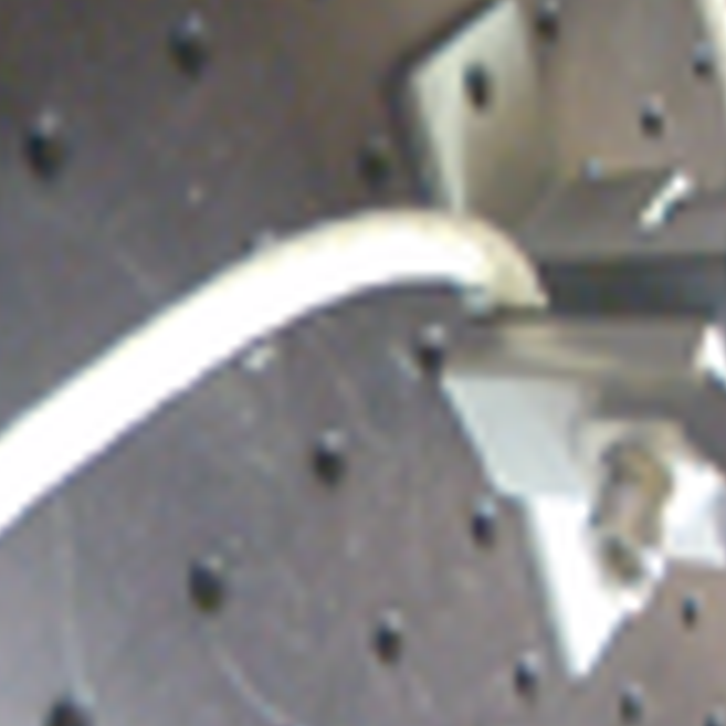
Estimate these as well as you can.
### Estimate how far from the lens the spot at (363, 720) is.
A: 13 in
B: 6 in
B

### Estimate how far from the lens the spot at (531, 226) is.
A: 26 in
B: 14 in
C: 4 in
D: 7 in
D

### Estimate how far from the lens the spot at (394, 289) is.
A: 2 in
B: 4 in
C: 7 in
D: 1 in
C

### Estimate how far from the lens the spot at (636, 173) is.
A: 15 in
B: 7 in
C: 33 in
B

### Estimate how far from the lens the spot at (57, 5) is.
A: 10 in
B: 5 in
B

